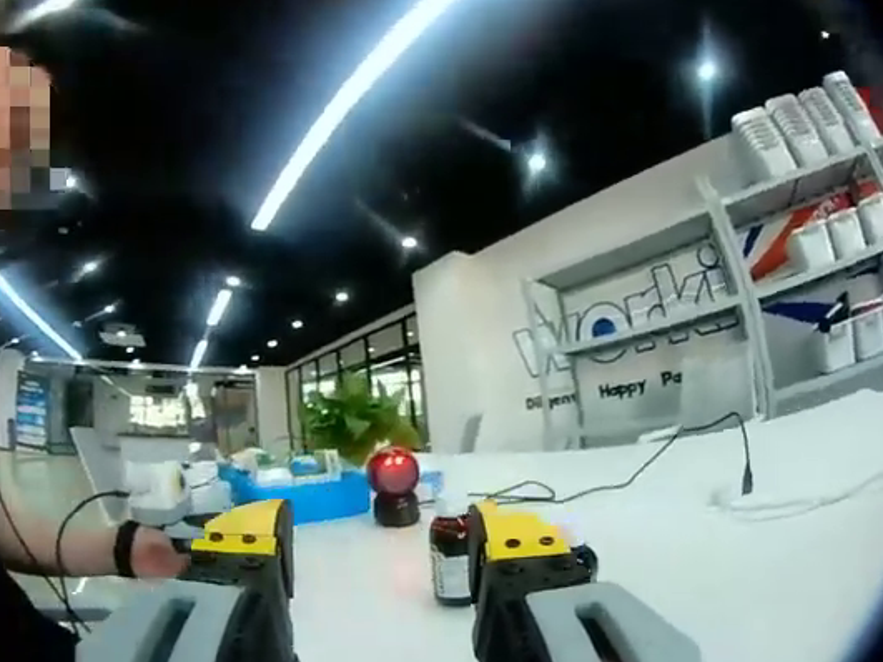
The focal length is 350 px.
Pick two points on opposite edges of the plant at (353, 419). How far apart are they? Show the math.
Real span ≈ 28.1 cm
Edges: (306, 434), (400, 406)
Span in pixels = √((400 − 306)² + (434 − 406)²) = 98 px
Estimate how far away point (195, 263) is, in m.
3.700
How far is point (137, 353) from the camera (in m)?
5.766
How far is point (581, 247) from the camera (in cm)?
255.8
